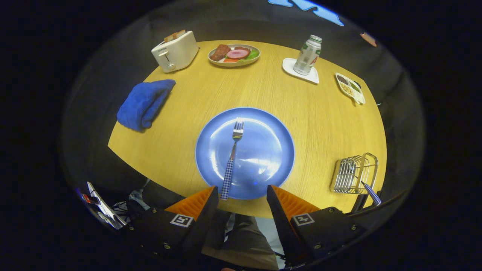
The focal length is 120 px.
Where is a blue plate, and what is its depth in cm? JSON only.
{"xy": [270, 166], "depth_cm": 25.0}
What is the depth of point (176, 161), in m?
0.262
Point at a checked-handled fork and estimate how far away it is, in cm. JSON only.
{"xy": [233, 158], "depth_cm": 24.3}
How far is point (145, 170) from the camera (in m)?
0.256
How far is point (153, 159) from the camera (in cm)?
26.6
